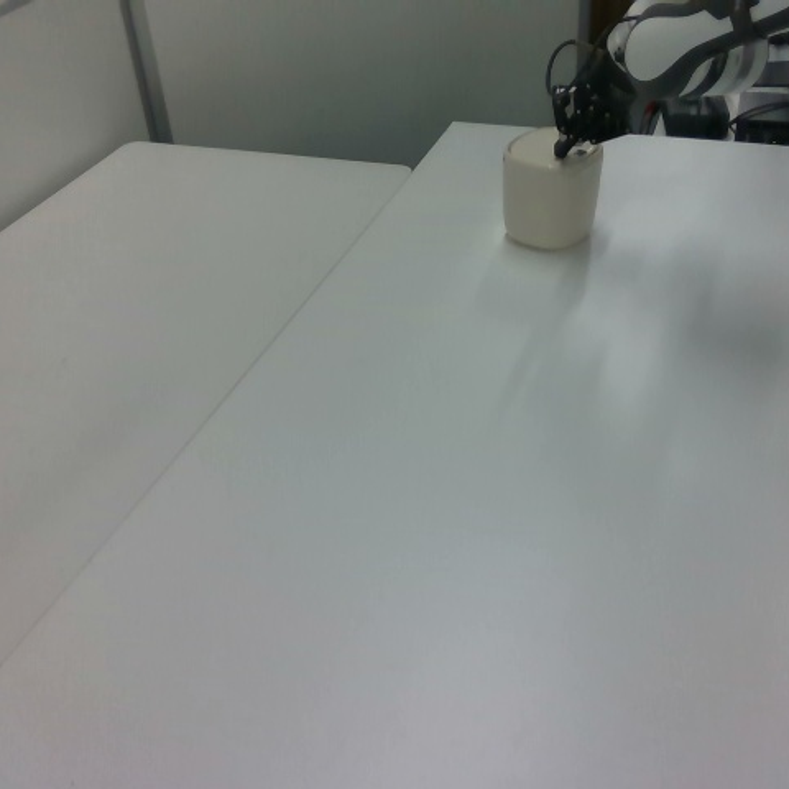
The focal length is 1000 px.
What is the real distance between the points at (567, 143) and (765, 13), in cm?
41.7
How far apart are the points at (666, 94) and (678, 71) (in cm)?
3.2
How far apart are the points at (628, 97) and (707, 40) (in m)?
0.239
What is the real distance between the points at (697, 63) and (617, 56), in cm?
18.3
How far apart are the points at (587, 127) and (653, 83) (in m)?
0.258
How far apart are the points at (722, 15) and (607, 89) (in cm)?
25.9
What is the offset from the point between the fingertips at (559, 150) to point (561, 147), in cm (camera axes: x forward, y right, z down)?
-2.0, -0.1, 0.0
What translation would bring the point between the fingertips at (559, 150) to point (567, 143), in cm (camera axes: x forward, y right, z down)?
-2.6, 0.7, -0.3
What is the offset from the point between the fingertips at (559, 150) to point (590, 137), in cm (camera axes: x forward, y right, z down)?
-3.9, 3.7, -0.9
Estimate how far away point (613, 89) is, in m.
1.287
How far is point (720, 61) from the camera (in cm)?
111.6
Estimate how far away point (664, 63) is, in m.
1.095
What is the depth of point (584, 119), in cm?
135.6
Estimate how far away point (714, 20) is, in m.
1.048
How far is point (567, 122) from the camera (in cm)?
138.1
